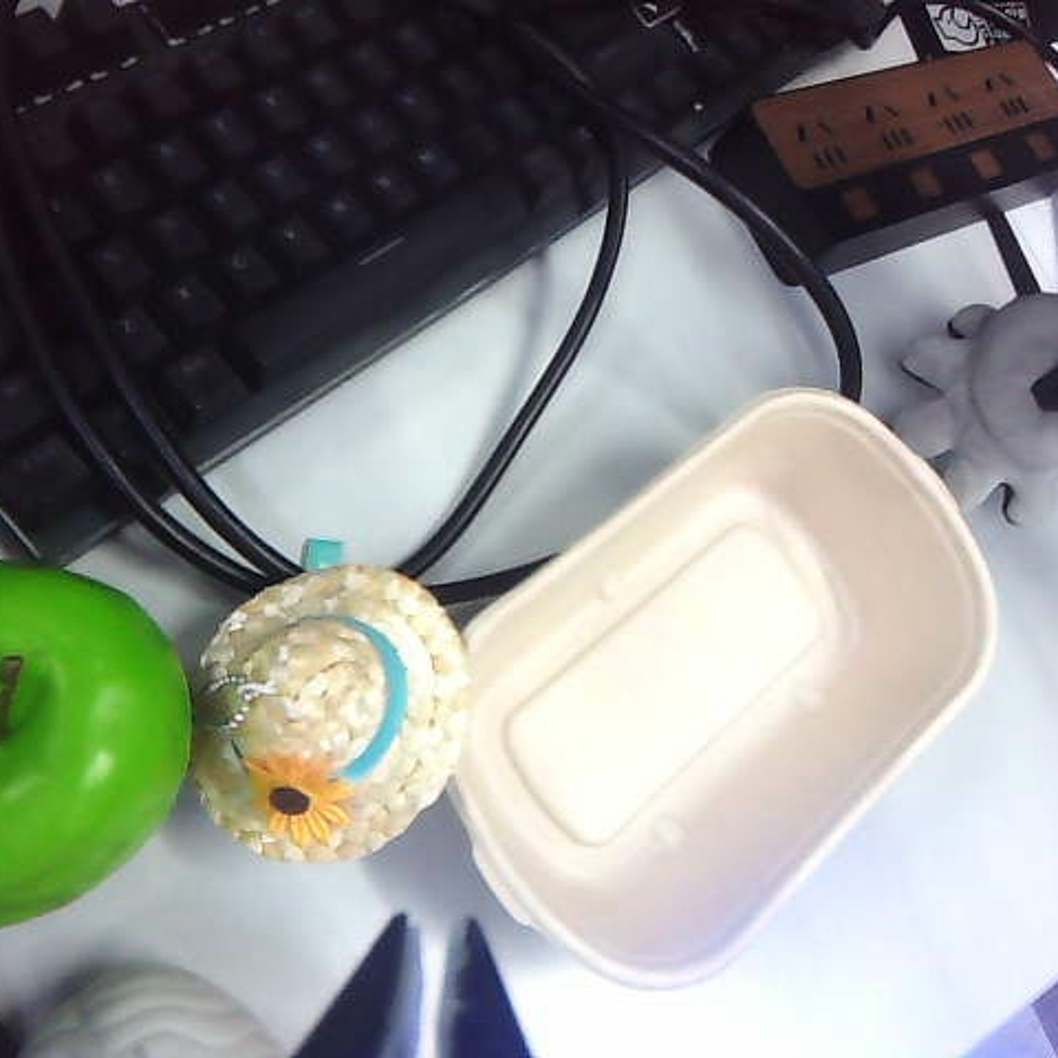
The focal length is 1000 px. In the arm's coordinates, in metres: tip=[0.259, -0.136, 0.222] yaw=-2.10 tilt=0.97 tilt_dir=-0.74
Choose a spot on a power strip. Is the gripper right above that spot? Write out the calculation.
Power strip: at (911, 133)
Going straight down, the gripper lands at: (262, 967)
Gap right in the image ≈ 0.226 m
Gap up in the image ≈ 0.340 m
Image right, in the arm's axes = (cos(yaw), sin(yaw)) = (cos(-2.10), sin(-2.10)) = (-0.505, -0.863)
Image up, in the arm's axes = (-sin(yaw), cos(yaw)) = (0.863, -0.505)
Move = gap right * image right + gap up * image up = 0.226 * (-0.505, -0.863) + 0.340 * (0.863, -0.505) = (0.179, -0.367) m
Goal = tip + move = (0.259, -0.136) + (0.179, -0.367) = (0.438, -0.503) m
Distance to move = sqrt(0.179^2 + (-0.367)^2) = 0.408 m
Lined up (within 0.02 m)? 0.408 >= 0.02, so no
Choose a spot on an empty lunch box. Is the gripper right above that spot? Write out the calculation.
Empty lunch box: at (911, 664)
Going straight down, the gripper lands at: (262, 967)
Gap right in the image ≈ 0.212 m
Gap up in the image ≈ 0.107 m
Image right, in the arm's axes = (cos(yaw), sin(yaw)) = (cos(-2.10), sin(-2.10)) = (-0.505, -0.863)
Image up, in the arm's axes = (-sin(yaw), cos(yaw)) = (0.863, -0.505)
Move = gap right * image right + gap up * image up = 0.212 * (-0.505, -0.863) + 0.107 * (0.863, -0.505) = (-0.015, -0.237) m
Goal = tip + move = (0.259, -0.136) + (-0.015, -0.237) = (0.244, -0.373) m
Distance to move = sqrt((-0.015)^2 + (-0.237)^2) = 0.237 m
Lined up (within 0.02 m)? 0.237 >= 0.02, so no
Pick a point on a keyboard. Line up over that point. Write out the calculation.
Keyboard: at (252, 199)
Going straight down, the gripper lands at: (262, 967)
Gap right in the image ≈ -0.035 m
Gap up in the image ≈ 0.209 m
Image right, in the arm's axes = (cos(yaw), sin(yaw)) = (cos(-2.10), sin(-2.10)) = (-0.505, -0.863)
Image up, in the arm's axes = (-sin(yaw), cos(yaw)) = (0.863, -0.505)
Move = gap right * image right + gap up * image up = -0.035 * (-0.505, -0.863) + 0.209 * (0.863, -0.505) = (0.198, -0.075) m
Goal = tip + move = (0.259, -0.136) + (0.198, -0.075) = (0.457, -0.211) m
Distance to move = sqrt(0.198^2 + (-0.075)^2) = 0.212 m
Already lined up (within 0.02 m)? 0.212 >= 0.02, so no
